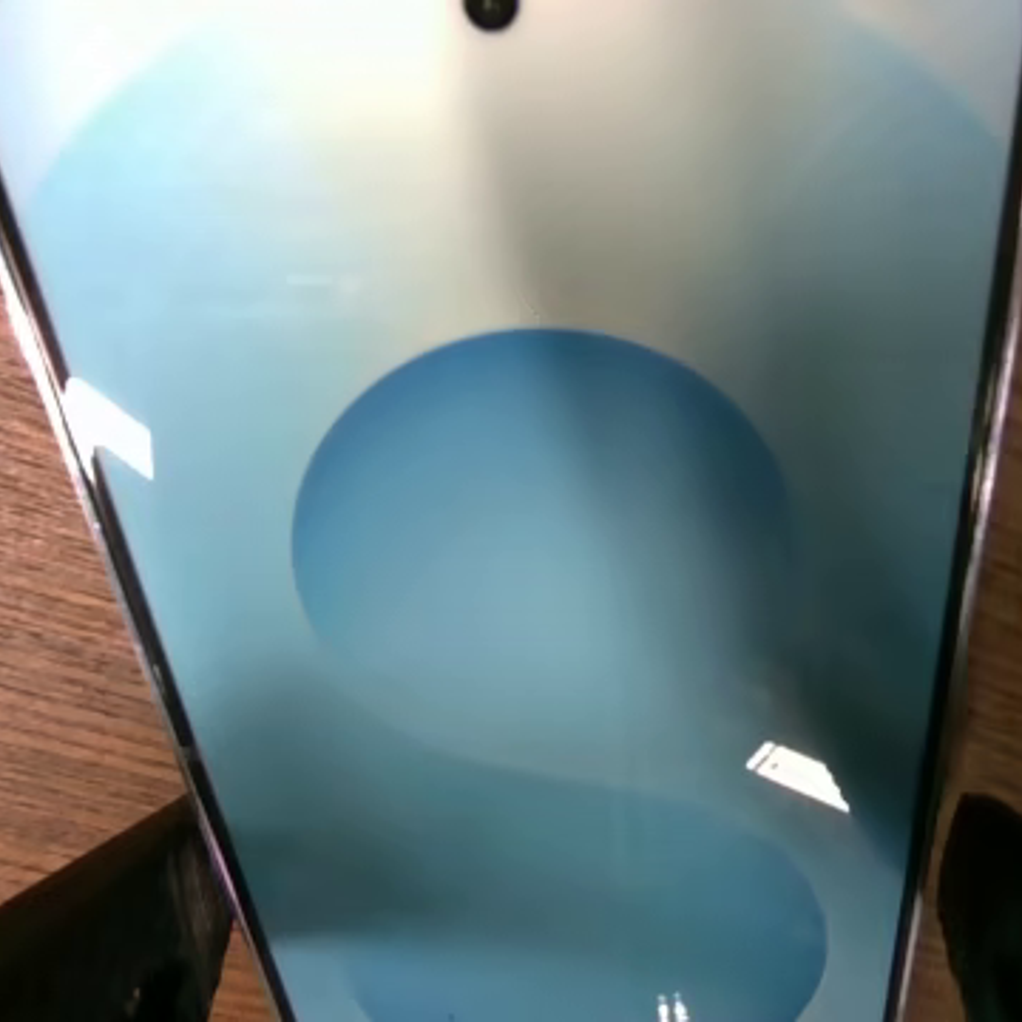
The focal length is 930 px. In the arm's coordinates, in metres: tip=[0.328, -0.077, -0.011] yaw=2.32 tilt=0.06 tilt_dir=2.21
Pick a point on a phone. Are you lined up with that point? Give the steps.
Phone: at (512, 285)
Spot straight below the gripper: (597, 840)
Gap right in the image ≈ -0.007 m
Gap up in the image ≈ 0.057 m
Image right, in the arm's axes = (cos(yaw), sin(yaw)) = (cos(2.32), sin(2.32)) = (-0.681, 0.732)
Image up, in the arm's axes = (-sin(yaw), cos(yaw)) = (-0.732, -0.681)
Move = gap right · image right + gap up · image up = -0.007 · (-0.681, 0.732) + 0.057 · (-0.732, -0.681) = (-0.037, -0.044) m
Target = tip + move = (0.328, -0.077) + (-0.037, -0.044) = (0.291, -0.121) m
Length of the move = √((-0.037)² + (-0.044)²) = 0.057 m
Lined up (within 0.02 m)? 0.057 ≥ 0.02, so no
